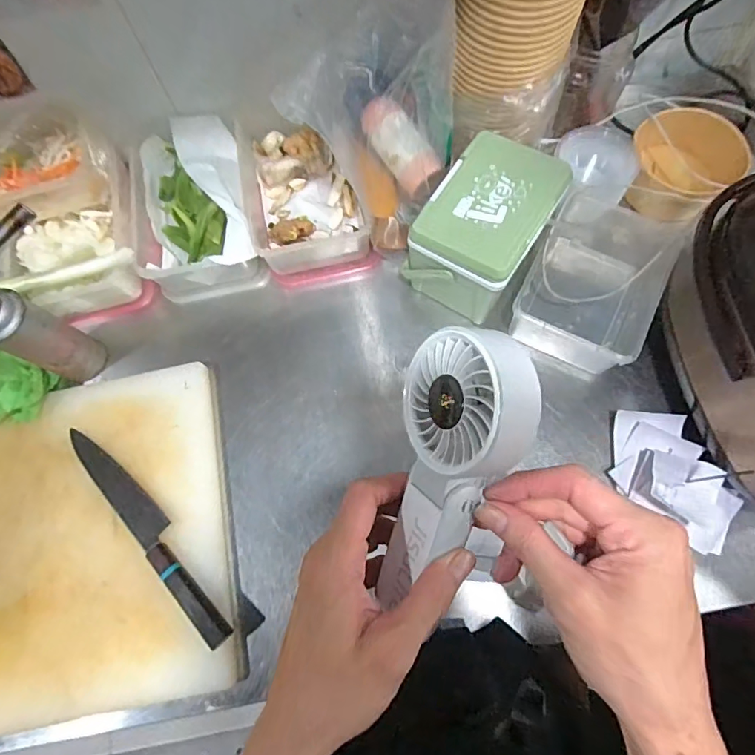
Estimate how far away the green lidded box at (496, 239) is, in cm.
62.6
